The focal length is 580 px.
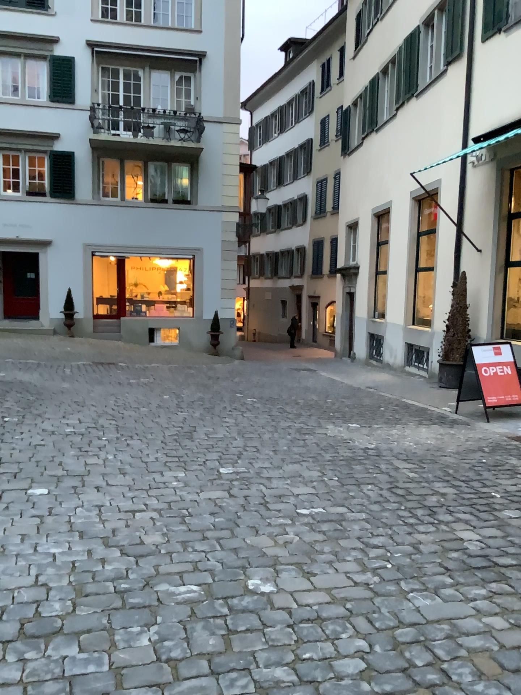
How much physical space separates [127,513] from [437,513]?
1937 millimetres

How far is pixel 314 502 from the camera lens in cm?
382

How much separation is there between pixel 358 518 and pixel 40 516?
187 cm

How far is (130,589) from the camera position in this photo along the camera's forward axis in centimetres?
252

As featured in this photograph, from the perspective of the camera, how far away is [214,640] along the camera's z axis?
7.15 ft

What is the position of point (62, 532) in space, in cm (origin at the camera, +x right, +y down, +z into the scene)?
(-104, 102, 306)

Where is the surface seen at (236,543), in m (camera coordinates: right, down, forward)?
(-0.12, 1.08, 3.09)

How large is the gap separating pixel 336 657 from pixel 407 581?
74 centimetres

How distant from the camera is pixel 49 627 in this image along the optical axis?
2211mm

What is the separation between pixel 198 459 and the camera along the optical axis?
4.70 m

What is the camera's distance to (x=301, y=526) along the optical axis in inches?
133

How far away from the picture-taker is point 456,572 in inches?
113

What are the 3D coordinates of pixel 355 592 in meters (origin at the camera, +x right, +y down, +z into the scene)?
(0.44, 1.14, 2.62)

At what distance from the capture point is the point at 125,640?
7.06 feet

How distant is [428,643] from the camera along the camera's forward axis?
226cm
